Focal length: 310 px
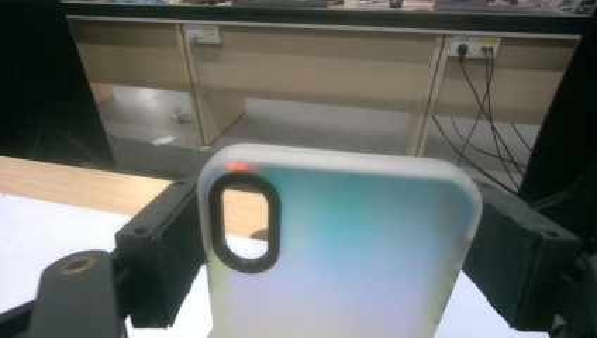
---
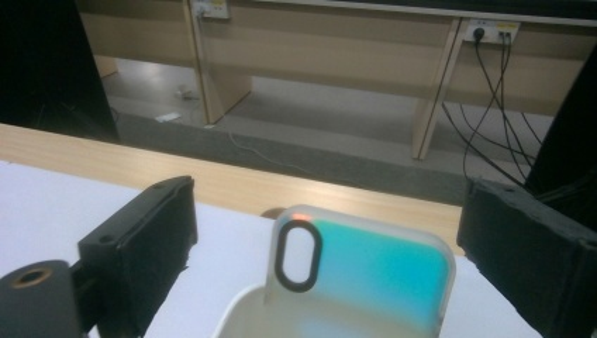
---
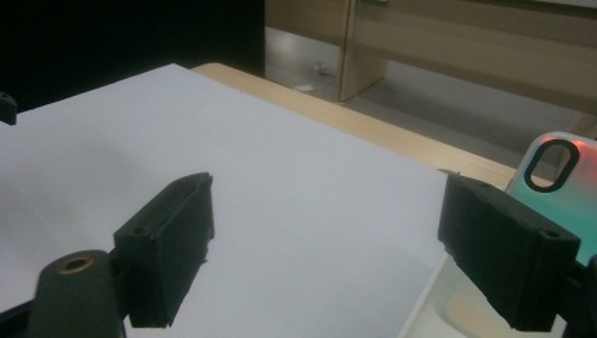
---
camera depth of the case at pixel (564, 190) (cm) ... 17.6
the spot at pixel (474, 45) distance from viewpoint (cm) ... 133.5
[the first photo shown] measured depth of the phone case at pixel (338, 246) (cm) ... 8.1
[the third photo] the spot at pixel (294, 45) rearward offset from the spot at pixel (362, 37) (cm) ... 107.4
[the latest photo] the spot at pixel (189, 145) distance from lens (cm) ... 40.1
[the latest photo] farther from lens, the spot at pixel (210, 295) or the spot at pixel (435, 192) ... spot at pixel (435, 192)
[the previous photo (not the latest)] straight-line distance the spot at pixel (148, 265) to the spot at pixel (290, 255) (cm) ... 7.2
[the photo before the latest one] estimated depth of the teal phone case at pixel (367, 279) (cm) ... 12.8
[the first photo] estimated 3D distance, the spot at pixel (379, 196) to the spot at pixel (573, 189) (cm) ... 118.7
